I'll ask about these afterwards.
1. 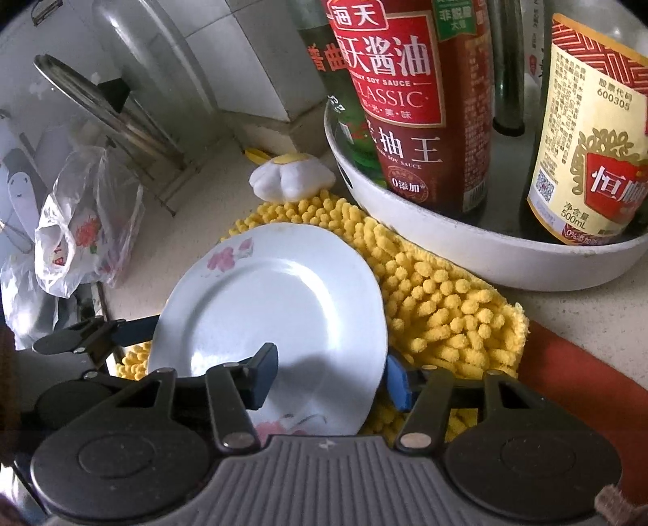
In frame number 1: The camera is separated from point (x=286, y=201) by 8.7 in.
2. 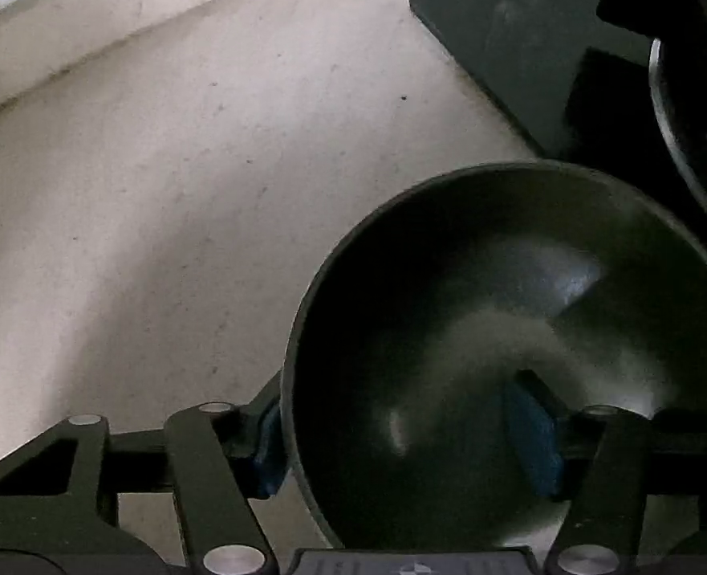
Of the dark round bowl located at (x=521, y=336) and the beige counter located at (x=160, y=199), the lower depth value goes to the dark round bowl.
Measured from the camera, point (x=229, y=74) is 9.6 in away.
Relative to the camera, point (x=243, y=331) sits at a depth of 7.7 in.
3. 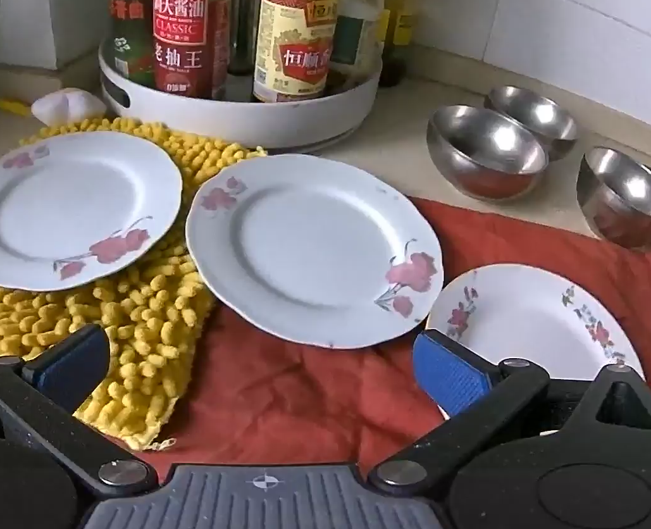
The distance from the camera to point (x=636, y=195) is 15.9 in.
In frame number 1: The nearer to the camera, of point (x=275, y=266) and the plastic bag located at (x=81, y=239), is point (x=275, y=266).
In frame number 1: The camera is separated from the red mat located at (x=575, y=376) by 4.6 in.
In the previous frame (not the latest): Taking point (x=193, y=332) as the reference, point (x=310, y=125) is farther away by 1.3 in.
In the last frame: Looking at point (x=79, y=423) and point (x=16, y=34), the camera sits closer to point (x=79, y=423).
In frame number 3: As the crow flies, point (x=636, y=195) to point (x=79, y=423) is 19.7 in.
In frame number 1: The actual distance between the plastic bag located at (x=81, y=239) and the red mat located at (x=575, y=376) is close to 17.8 in.
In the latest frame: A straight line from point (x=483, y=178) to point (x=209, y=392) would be 10.3 in long.
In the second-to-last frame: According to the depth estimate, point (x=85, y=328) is 7.9 in from the camera.
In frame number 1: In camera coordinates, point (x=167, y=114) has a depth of 9.6 in.
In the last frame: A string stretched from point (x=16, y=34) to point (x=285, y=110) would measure 12.2 in.
